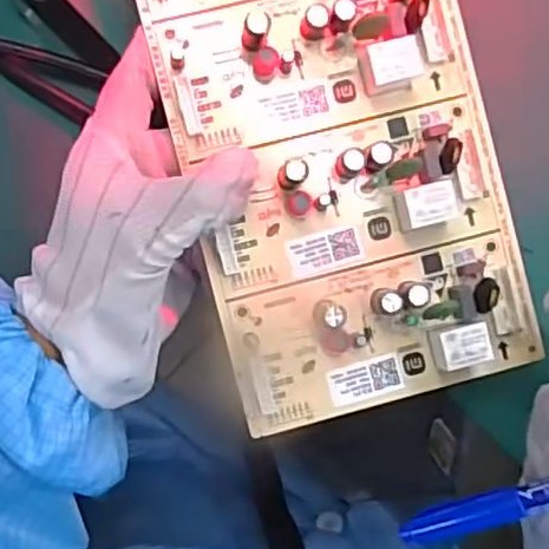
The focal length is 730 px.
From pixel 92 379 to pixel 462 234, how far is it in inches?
6.18

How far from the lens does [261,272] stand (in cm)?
28.7

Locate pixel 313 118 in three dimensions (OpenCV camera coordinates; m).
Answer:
(0.015, -0.061, 0.292)

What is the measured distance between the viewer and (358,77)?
293 mm

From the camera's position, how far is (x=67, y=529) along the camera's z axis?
29.8 cm

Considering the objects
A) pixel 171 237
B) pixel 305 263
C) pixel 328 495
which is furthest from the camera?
pixel 328 495

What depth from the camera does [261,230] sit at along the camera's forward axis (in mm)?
288

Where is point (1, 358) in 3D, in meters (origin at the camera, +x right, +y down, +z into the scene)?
(-0.099, 0.031, 0.259)

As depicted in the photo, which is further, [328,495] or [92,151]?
[328,495]

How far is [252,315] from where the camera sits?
286mm

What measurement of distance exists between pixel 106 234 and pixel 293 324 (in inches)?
3.17

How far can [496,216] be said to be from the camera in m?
0.296

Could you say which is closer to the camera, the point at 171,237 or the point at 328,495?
the point at 171,237

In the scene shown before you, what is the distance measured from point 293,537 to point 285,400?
0.754ft

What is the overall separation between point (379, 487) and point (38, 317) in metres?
0.359

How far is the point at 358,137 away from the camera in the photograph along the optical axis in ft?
0.957

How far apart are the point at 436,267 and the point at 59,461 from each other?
165 millimetres

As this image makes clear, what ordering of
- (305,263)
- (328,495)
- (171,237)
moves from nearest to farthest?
(171,237)
(305,263)
(328,495)

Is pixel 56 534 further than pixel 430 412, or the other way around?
pixel 430 412

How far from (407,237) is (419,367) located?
0.172 feet

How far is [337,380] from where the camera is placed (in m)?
0.288

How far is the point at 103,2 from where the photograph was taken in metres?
0.321

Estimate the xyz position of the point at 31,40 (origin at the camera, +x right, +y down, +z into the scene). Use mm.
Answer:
(-116, -111, 350)
